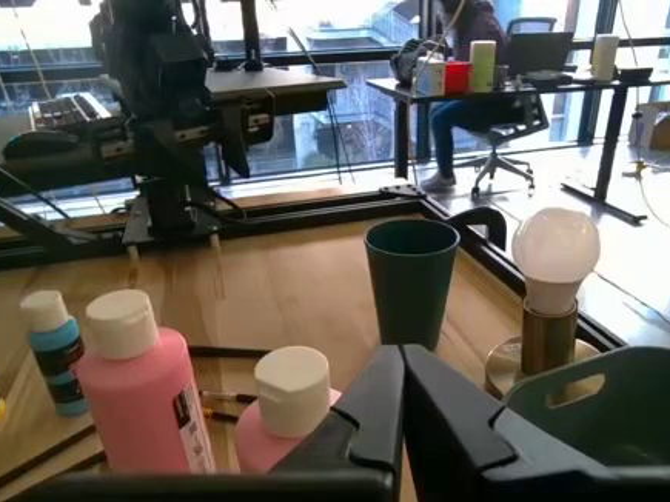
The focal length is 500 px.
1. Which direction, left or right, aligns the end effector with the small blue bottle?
left
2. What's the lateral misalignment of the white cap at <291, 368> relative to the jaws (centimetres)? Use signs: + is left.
3.5
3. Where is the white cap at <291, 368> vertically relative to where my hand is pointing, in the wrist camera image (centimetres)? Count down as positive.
3.7
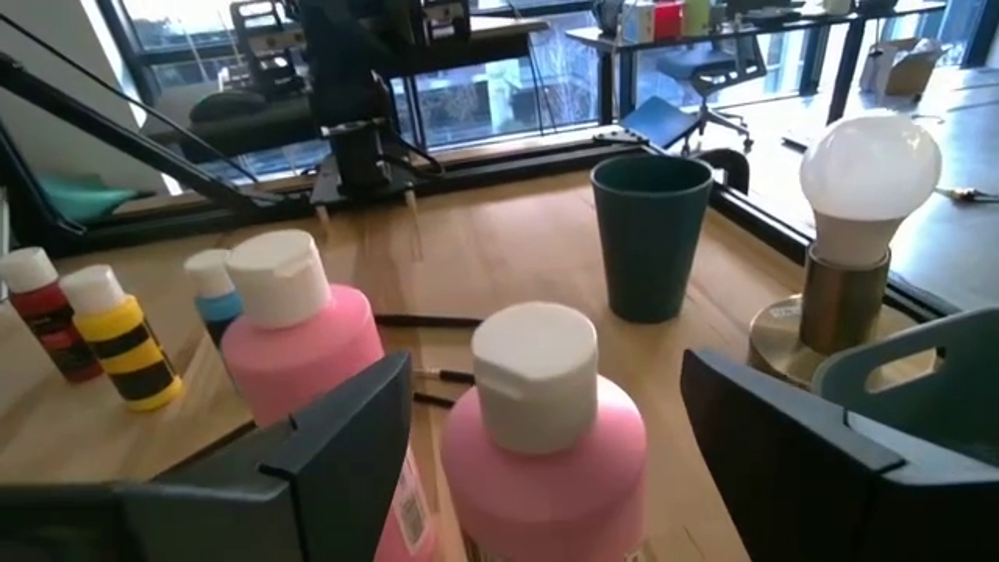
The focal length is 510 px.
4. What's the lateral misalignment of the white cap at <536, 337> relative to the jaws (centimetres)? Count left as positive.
0.5
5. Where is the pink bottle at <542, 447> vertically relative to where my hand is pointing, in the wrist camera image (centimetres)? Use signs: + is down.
1.2
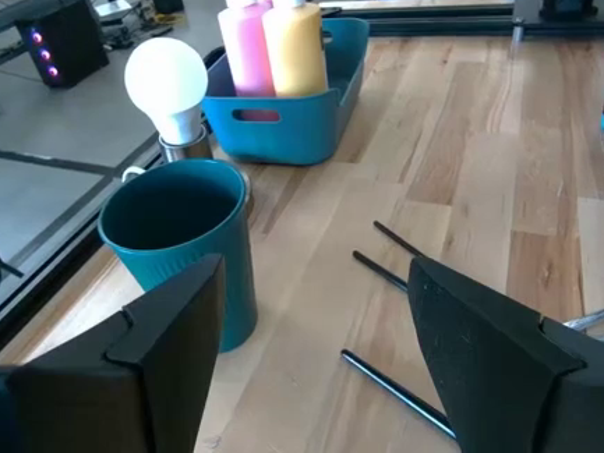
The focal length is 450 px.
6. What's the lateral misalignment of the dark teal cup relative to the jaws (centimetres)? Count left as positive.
7.9
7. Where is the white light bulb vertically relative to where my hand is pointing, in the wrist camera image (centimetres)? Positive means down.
-3.2
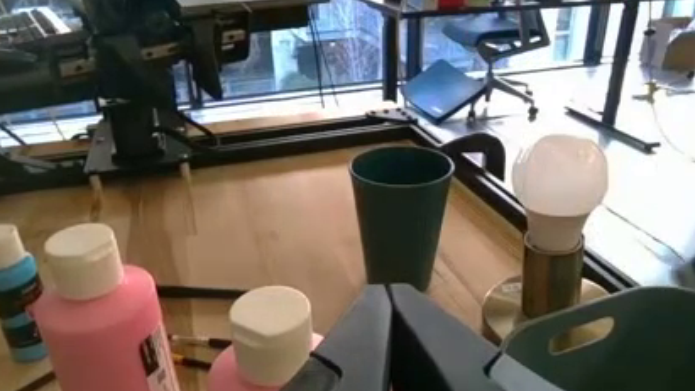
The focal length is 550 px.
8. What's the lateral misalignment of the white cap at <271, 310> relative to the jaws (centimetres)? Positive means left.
3.4
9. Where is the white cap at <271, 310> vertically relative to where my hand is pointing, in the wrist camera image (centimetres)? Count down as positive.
3.7
